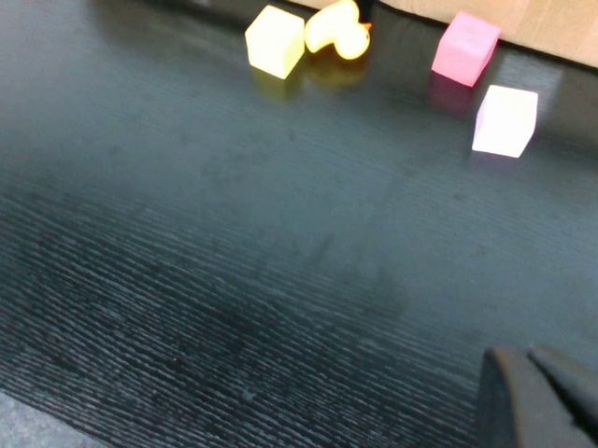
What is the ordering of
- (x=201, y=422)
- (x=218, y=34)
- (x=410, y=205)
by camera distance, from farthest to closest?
(x=218, y=34), (x=410, y=205), (x=201, y=422)

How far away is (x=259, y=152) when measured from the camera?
1.506 feet

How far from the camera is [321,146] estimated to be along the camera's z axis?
46.3 cm

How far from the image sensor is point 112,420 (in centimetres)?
36.8

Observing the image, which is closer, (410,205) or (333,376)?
(333,376)

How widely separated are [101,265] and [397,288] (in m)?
0.216

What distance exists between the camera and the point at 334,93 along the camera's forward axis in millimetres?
486

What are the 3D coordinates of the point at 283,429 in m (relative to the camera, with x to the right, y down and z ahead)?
(-0.009, 0.124, 0.365)

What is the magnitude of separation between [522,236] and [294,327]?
0.185 metres

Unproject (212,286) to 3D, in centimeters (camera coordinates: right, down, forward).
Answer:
(-6.1, 3.6, 40.8)

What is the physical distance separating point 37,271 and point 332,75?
11.24 inches

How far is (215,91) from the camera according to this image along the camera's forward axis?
48.4 cm

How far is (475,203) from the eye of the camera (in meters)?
0.440

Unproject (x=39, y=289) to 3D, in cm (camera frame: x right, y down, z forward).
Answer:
(-18.3, 3.8, 40.7)

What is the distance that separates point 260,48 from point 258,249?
0.584 feet

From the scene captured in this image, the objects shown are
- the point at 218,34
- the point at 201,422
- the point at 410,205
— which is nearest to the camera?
the point at 201,422

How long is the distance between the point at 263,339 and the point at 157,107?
0.219m

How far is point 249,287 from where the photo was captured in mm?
408

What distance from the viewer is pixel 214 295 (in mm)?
405

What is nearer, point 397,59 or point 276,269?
point 276,269

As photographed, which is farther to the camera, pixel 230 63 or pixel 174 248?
pixel 230 63

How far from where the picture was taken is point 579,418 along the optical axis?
0.309 feet

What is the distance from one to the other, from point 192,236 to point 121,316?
0.077 meters
